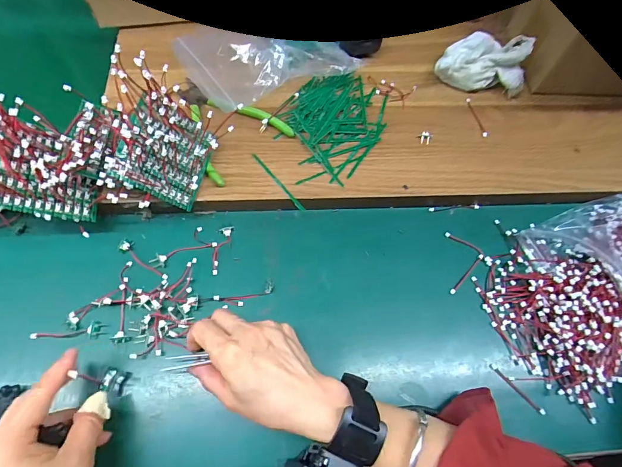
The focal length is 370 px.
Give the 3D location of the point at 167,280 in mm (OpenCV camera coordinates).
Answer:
(-142, 46, 367)

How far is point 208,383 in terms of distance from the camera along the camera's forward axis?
0.310 m

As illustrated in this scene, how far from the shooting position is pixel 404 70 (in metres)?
0.468

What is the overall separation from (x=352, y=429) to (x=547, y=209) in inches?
13.26

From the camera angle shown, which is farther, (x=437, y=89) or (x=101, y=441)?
(x=437, y=89)

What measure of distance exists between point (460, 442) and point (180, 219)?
327 mm

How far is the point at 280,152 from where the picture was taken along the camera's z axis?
410 millimetres

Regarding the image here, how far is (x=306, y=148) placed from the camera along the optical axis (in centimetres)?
41.0

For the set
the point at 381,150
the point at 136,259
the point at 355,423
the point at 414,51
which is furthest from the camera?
the point at 414,51

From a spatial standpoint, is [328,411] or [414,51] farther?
[414,51]

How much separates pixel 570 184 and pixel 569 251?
0.290 feet

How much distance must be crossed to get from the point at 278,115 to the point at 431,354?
0.986 feet

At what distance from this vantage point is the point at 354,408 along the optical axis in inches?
10.97

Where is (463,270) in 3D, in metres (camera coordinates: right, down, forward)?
(0.162, 0.039, 0.396)

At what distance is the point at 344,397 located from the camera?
29.4cm

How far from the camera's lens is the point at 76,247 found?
0.369 meters

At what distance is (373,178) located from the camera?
40.5cm

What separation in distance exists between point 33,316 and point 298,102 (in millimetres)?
347

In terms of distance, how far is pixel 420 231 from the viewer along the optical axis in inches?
16.21

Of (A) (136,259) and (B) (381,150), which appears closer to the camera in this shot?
(A) (136,259)

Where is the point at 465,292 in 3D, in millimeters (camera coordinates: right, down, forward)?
(160, 61, 388)

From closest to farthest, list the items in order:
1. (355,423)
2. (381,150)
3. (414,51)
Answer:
1. (355,423)
2. (381,150)
3. (414,51)

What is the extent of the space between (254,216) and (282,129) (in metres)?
0.103
